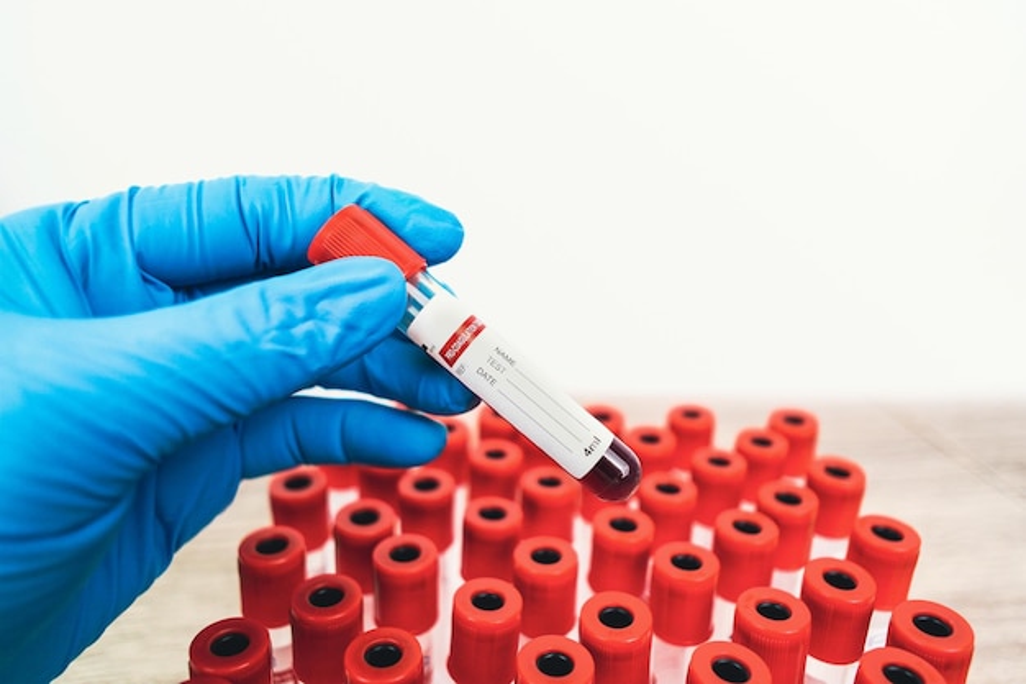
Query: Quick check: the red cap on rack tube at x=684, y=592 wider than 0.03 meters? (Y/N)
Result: N
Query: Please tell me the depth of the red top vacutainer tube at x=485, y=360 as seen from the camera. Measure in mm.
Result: 240 millimeters or so.
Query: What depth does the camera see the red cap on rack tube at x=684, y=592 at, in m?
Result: About 0.266 meters from the camera.
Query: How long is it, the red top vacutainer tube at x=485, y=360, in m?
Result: Best guess, 0.079 meters.
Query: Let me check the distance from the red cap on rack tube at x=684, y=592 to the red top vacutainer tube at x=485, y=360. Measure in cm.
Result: My estimate is 7.0 centimeters.
